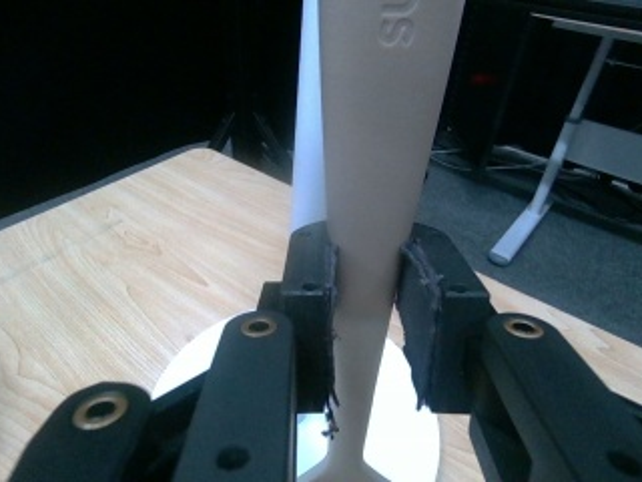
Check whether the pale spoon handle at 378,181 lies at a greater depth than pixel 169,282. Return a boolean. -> false
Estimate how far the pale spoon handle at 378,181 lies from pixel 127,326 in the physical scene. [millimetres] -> Close to 362 mm.
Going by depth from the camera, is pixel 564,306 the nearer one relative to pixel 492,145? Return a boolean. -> true
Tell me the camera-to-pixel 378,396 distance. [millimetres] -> Pixel 378,396 sits about 334 mm away.
